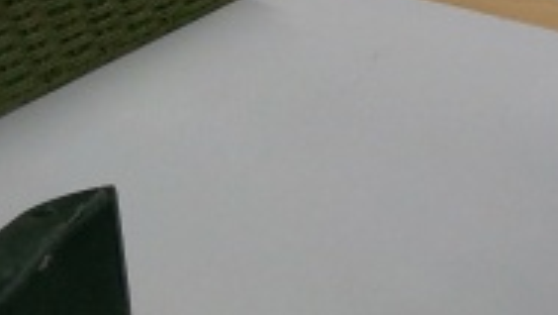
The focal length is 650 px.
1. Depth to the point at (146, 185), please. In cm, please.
38.1
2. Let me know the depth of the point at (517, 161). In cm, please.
33.7
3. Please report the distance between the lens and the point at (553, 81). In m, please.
0.392
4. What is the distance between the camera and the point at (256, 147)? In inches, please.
15.4
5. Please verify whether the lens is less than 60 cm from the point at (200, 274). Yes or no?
Yes.
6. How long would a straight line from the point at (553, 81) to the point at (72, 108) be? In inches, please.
12.7
